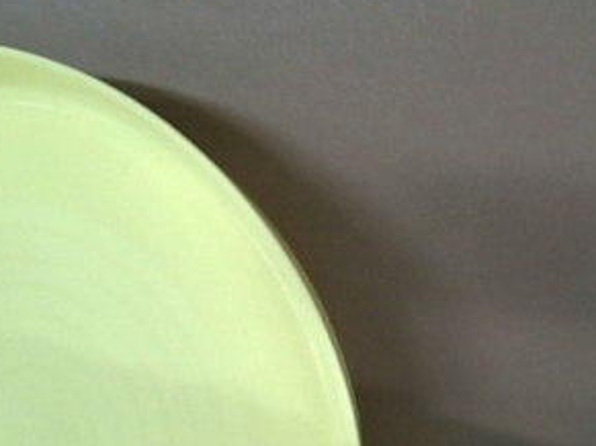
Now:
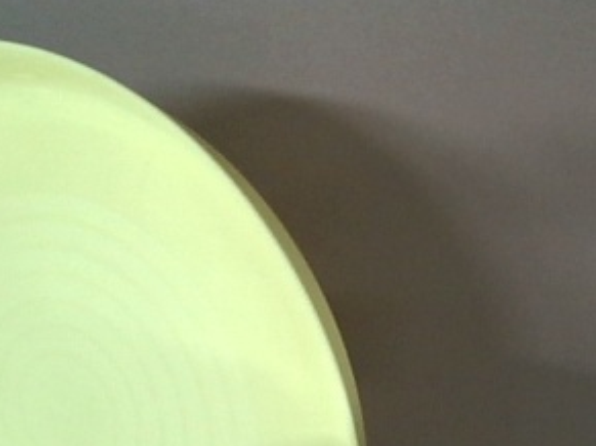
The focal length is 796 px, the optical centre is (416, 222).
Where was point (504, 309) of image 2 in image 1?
[518, 332]
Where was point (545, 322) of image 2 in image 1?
[572, 349]
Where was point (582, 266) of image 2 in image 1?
out of view
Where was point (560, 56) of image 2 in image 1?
out of view
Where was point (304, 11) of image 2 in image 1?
out of view
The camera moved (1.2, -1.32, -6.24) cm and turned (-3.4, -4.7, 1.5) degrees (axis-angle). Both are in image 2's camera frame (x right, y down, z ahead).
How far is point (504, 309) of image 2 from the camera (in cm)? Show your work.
Same point in image 1: (518, 332)
Lens distortion: small
Corrected for the turn = (518, 332) rotated by (3.4, 4.7, -1.5) degrees = (587, 282)
Disparity in x = 587 - 504 = 83 px
Pixels from centre = 587 - 416 = 171 px
Depth = (focal length * move right - pixels from centre * move ahead) / disparity = (796 * 1.2 - 171 * (-6.24)) / 83 = (955.2 - (-1067.04)) / 83 = 2022.24 / 83 = 24.4 cm
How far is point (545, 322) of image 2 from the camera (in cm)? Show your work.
Same point in image 1: (572, 349)
Lens distortion: small
Corrected for the turn = (572, 349) rotated by (3.4, 4.7, -1.5) degrees = (642, 298)
Disparity in x = 642 - 545 = 97 px
Pixels from centre = 642 - 416 = 226 px
Depth = (focal length * move right - pixels from centre * move ahead) / disparity = (796 * 1.2 - 226 * (-6.24)) / 97 = (955.2 - (-1410.24)) / 97 = 2365.44 / 97 = 24.4 cm
